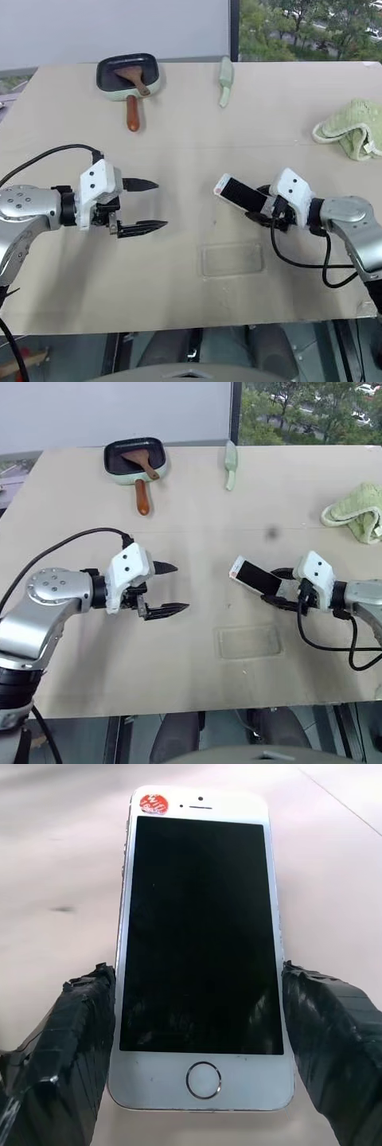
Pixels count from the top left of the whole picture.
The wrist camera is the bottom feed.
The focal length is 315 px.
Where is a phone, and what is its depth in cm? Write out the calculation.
Location: (200, 943)
Edges: (117, 947), (283, 949)
Apparent size = sqrt((283 - 117)**2 + (949 - 947)**2) = 166 px
Physical size ~ 5.6 cm
Depth = focal length * physical size / apparent size = 315 * 5.6 / 166 = 10.6 cm
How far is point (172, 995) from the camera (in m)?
0.10
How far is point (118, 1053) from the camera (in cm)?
9.2
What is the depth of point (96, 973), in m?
0.10
